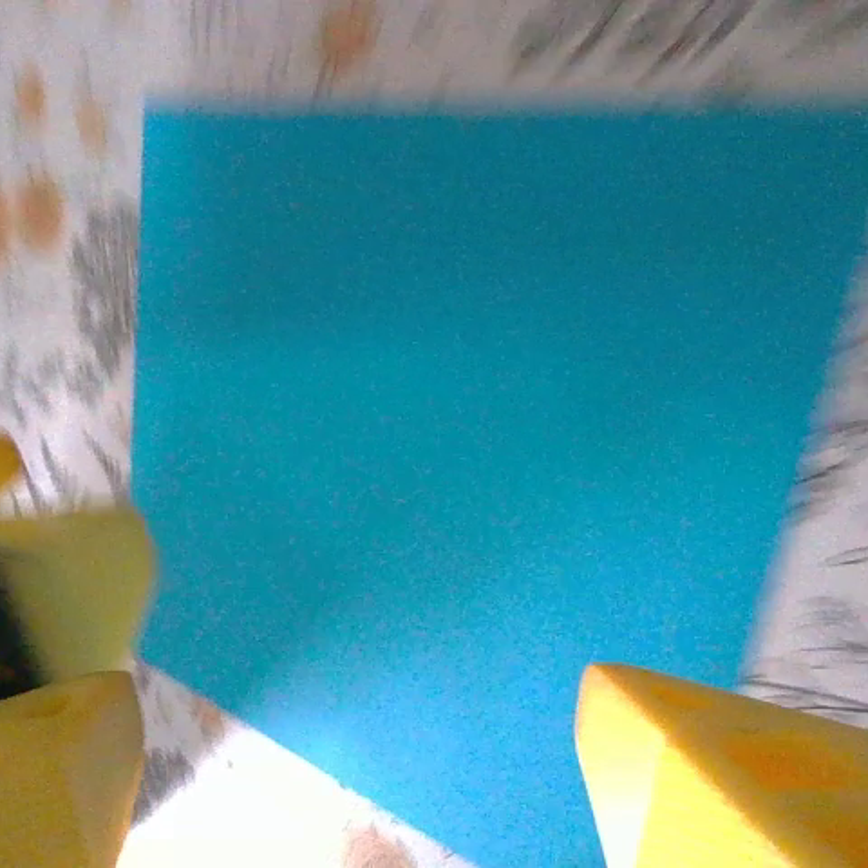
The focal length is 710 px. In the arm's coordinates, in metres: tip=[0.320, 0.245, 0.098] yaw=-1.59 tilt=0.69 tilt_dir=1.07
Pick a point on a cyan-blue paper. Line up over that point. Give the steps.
Cyan-blue paper: at (481, 375)
Going straight down, the gripper lands at: (576, 542)
Error right in the picture ≈ -0.024 m
Error up in the picture ≈ 0.039 m
Picture right, in the arm's axes = (cos(yaw), sin(yaw)) = (cos(-1.59), sin(-1.59)) = (-0.019, -1.000)
Picture up, in the arm's axes = (-sin(yaw), cos(yaw)) = (1.000, -0.019)
Move = error right * picture right + error up * picture up = -0.024 * (-0.019, -1.000) + 0.039 * (1.000, -0.019) = (0.039, 0.023) m
Goal = tip + move = (0.320, 0.245) + (0.039, 0.023) = (0.359, 0.268) m
Length of the move = sqrt(0.039^2 + 0.023^2) = 0.045 m
Lined up before the move (within 0.02 m)? 0.045 >= 0.02, so no
